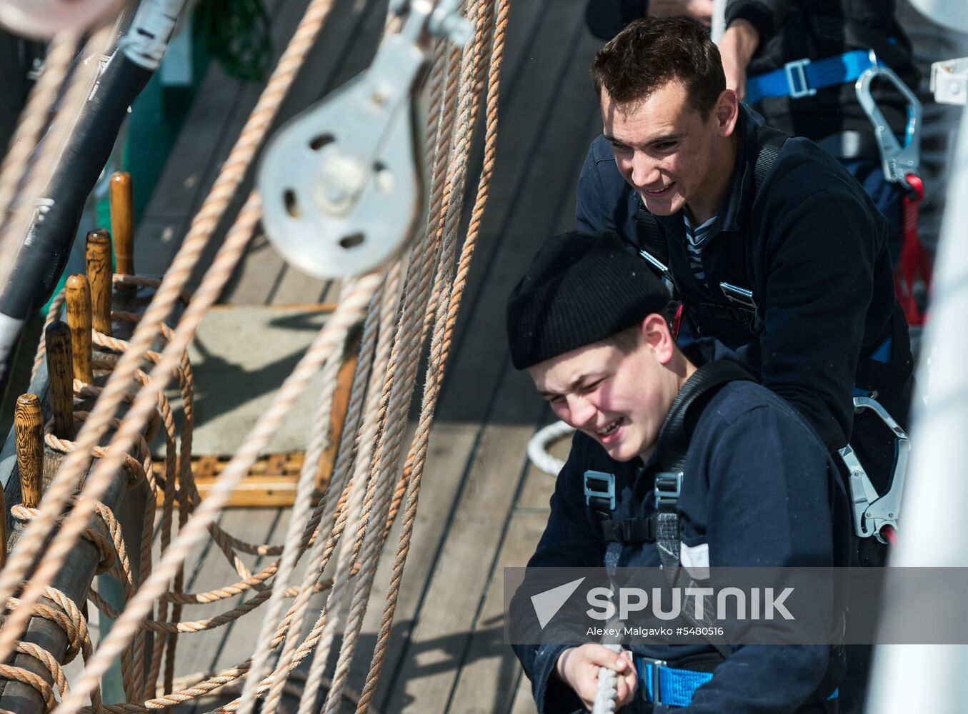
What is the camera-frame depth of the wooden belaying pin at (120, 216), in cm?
700.1
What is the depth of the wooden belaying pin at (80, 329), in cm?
662.4
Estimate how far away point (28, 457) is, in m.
6.406
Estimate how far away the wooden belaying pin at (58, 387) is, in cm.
654.2
